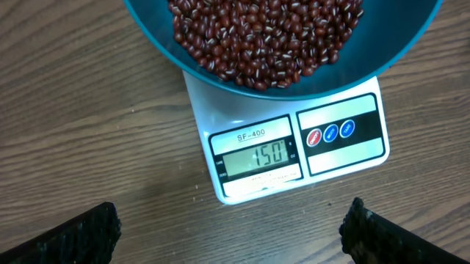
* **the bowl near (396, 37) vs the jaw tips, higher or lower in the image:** higher
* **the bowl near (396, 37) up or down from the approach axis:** up
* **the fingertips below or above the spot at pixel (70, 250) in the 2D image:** above
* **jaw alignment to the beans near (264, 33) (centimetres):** right 2; up 6
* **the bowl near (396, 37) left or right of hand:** right
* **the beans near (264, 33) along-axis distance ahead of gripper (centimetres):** 11
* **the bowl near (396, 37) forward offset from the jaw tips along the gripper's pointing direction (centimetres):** 6
